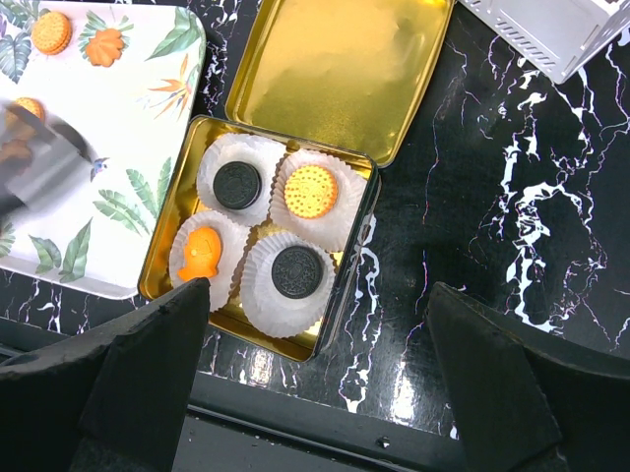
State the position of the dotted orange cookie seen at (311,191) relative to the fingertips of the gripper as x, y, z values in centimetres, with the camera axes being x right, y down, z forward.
(-0.5, -6.2, 18.9)
